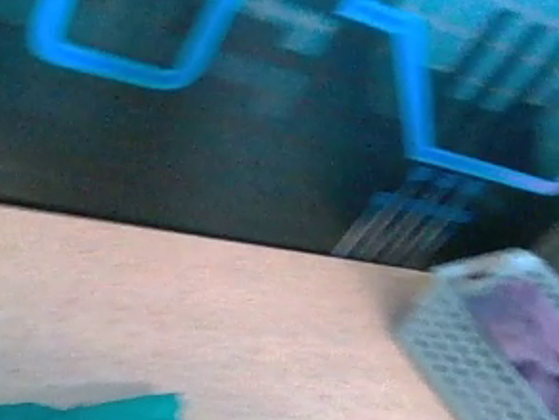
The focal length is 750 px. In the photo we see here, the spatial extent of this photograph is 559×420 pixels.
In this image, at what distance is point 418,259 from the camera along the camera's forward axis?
2.868 ft

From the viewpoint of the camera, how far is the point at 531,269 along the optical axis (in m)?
0.858

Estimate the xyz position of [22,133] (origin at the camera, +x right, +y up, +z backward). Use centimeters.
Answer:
(-20.1, 6.0, -57.1)

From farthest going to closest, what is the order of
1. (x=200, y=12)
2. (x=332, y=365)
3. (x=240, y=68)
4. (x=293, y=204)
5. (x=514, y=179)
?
(x=514, y=179) > (x=293, y=204) > (x=332, y=365) > (x=240, y=68) > (x=200, y=12)

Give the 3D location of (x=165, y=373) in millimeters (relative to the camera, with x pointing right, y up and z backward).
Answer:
(-89, -128, -573)

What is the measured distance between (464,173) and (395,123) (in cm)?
12.2

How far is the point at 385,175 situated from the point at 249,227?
0.140 meters

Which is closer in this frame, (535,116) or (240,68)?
(240,68)

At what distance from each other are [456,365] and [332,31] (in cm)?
32.9

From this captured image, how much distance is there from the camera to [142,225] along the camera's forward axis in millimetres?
686

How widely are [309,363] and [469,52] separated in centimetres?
30.0

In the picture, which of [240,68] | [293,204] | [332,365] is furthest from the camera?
[293,204]

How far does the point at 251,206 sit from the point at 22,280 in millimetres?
242

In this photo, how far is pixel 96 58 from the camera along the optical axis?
1.804 feet

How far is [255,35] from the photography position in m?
0.587

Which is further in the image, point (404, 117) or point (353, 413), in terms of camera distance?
point (404, 117)

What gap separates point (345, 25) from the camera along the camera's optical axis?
0.609 metres

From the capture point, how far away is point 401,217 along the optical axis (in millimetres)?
807

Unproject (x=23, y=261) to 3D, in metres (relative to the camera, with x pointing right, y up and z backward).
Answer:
(-0.204, -0.041, -0.576)

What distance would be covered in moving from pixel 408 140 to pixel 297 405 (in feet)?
0.888

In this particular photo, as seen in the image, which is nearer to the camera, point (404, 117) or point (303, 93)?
point (303, 93)

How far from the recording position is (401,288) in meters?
0.842

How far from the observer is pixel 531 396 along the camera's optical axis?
66.8 cm
